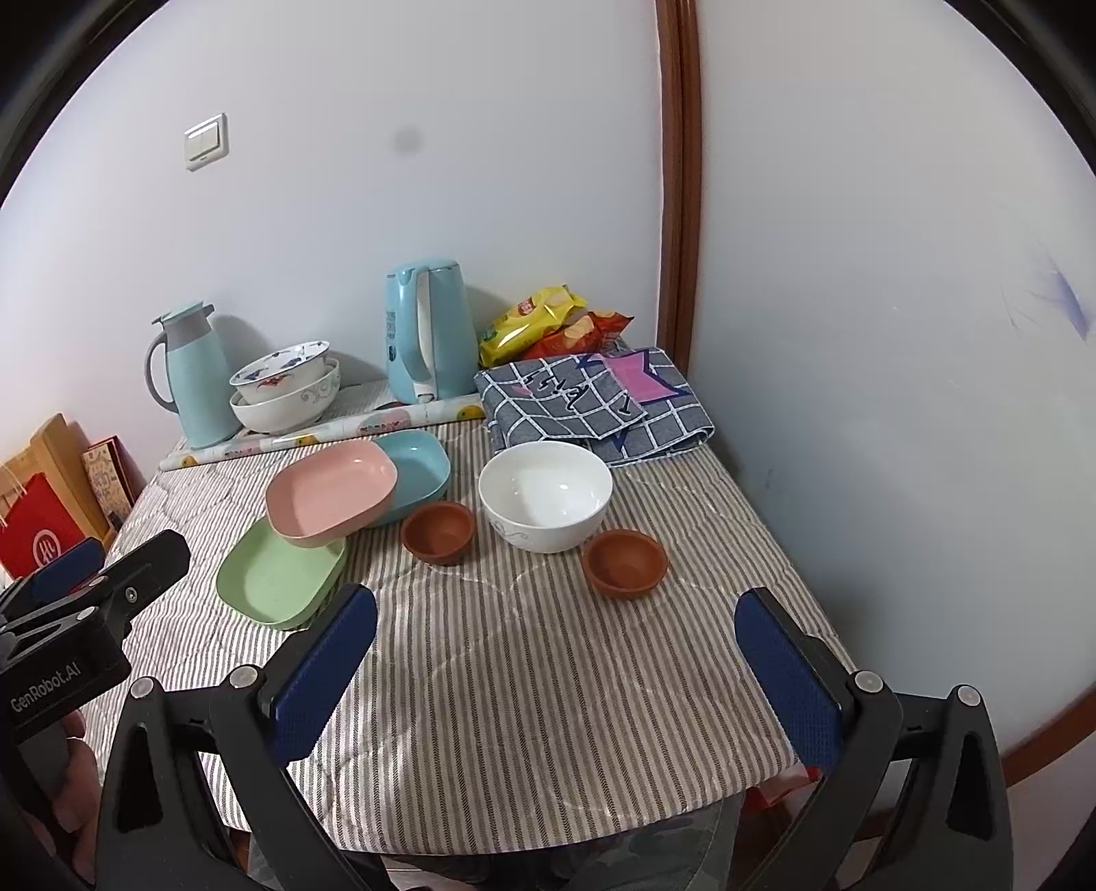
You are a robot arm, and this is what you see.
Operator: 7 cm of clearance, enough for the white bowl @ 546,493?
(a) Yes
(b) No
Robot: b
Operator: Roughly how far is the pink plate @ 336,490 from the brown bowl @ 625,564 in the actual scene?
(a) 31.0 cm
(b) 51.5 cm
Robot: a
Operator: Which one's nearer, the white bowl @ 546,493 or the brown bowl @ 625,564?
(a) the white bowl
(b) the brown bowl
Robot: b
